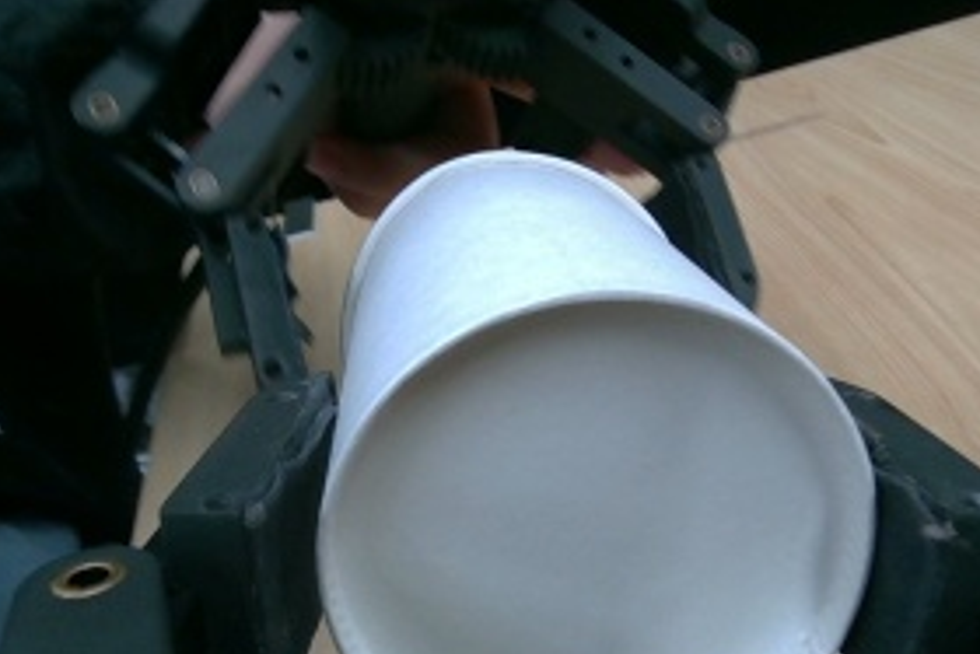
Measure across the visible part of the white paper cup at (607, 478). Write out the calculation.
True size: about 5.3 cm
Edges: (333, 446), (869, 509)
Size in pixels = sqrt((869 - 333)^2 + (509 - 446)^2) = 540 px
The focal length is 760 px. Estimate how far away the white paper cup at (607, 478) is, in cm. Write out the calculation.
Depth = focal length * true size / size in pixels = 760 * 5.3 / 540 = 7.5 cm
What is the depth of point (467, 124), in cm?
19.6
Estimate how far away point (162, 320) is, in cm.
41.0
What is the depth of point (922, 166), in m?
0.388
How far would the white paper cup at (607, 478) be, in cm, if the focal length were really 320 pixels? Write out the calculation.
Depth = focal length * true size / size in pixels = 320 * 5.3 / 540 = 3.1 cm
